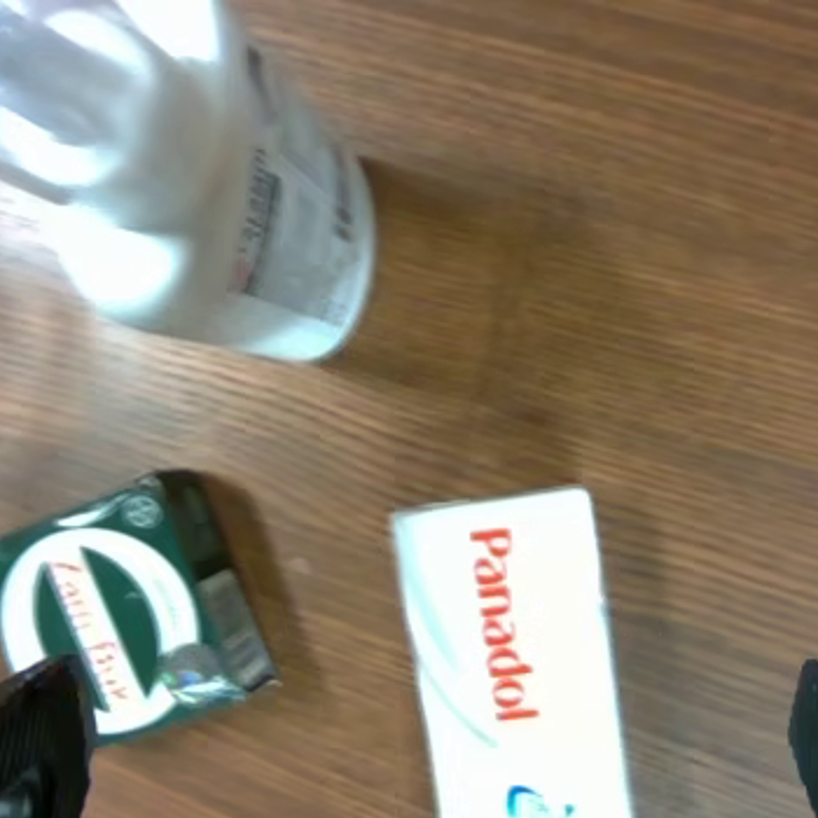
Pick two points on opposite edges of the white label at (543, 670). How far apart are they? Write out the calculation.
Actual size ~ 4.8 cm
Edge pixels: (419, 687), (611, 662)
Size in pixels = sqrt((611 - 419)**2 + (687 - 662)**2) = 194 px
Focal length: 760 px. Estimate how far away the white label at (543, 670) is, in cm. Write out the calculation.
Depth = focal length * actual size / size in pixels = 760 * 4.8 / 194 = 18.8 cm
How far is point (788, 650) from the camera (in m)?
0.20
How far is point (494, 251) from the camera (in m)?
0.22
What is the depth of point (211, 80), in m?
0.12
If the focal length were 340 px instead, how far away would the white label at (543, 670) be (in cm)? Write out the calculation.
Depth = focal length * actual size / size in pixels = 340 * 4.8 / 194 = 8.4 cm
